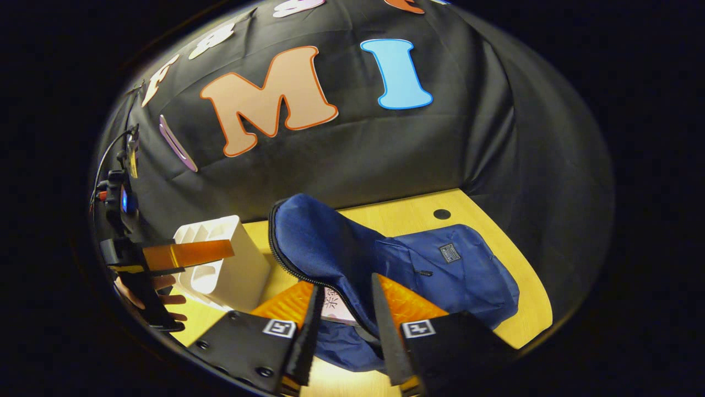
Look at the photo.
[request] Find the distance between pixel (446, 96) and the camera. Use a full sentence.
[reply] The z-distance from the camera to pixel (446, 96) is 0.351 meters.
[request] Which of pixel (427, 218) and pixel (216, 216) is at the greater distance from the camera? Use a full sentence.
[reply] When pixel (427, 218) and pixel (216, 216) are compared by camera distance, the farther is pixel (216, 216).
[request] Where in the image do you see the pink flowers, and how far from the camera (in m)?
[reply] The camera can't see the pink flowers from here.
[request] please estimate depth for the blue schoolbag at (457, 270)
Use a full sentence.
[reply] The distance between the lens and the blue schoolbag at (457, 270) is 0.264 meters.
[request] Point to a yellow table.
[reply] (396, 218)
